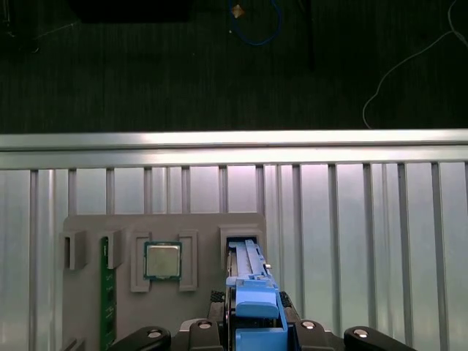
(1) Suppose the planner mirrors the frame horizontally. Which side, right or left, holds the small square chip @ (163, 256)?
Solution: right
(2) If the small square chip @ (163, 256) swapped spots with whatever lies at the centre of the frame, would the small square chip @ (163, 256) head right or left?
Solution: right
